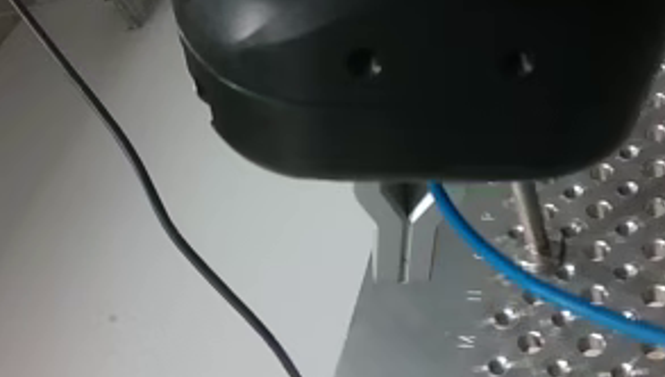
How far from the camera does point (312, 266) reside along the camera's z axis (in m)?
1.241

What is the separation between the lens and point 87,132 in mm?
1915

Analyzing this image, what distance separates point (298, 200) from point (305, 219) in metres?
0.063

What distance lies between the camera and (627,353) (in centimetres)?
22.2

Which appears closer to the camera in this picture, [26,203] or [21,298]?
[21,298]

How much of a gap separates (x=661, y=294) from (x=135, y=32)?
222.9cm

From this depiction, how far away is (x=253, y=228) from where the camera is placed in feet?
4.536

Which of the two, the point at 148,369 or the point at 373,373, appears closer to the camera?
the point at 373,373

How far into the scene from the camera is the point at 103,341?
132.2 cm

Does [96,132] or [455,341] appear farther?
[96,132]

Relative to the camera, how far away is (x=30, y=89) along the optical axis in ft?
7.387

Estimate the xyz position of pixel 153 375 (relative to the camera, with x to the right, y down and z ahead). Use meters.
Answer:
(-0.316, 0.331, 1.211)

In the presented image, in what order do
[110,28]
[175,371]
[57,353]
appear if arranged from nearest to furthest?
[175,371] → [57,353] → [110,28]

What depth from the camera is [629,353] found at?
0.222 meters

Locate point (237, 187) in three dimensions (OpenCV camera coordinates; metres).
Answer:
(-0.206, -0.002, 1.502)

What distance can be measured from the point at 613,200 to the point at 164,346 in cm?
110.2

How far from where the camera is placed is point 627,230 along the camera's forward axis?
0.257m

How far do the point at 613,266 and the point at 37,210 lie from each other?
170.7cm

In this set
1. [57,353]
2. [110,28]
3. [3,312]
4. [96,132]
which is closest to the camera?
[57,353]

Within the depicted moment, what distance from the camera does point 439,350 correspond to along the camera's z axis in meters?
0.250

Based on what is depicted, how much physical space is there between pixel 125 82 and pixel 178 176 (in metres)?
0.560

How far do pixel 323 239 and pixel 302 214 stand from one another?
0.312 ft

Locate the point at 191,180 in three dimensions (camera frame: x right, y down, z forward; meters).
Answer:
(-0.319, -0.017, 1.580)
